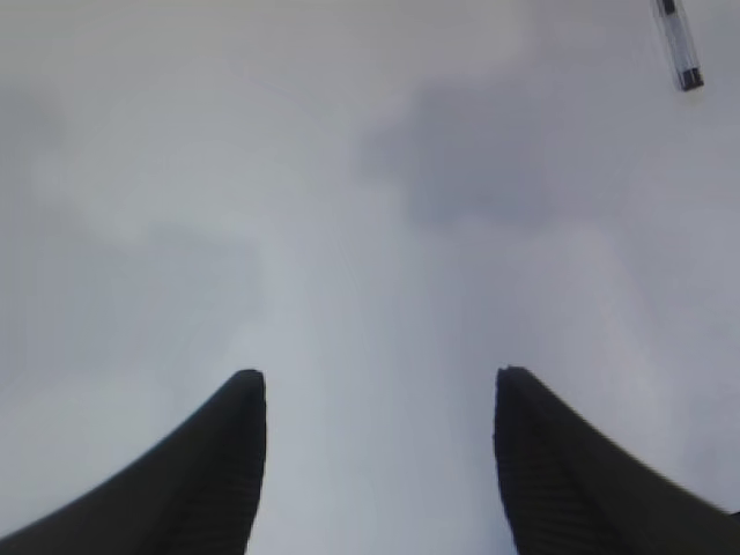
(1) Could you estimate how far pixel (583, 463) is from the camera? No need to be exact.
Solution: 3 in or so.
(2) Could you estimate how far pixel (257, 221) is from the camera? No need to be exact.
Solution: 11 in or so.
(3) Could you estimate how far pixel (75, 36) is from the camera? No need to be exact.
Solution: 11 in or so.
